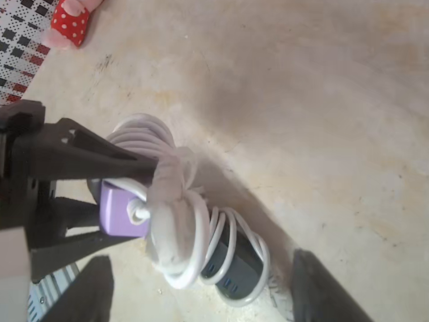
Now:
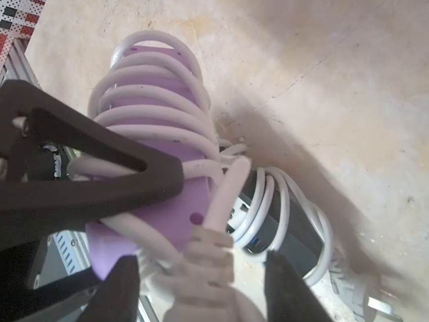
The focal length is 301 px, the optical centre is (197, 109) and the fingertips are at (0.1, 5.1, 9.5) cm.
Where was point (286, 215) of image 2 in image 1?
[233, 240]
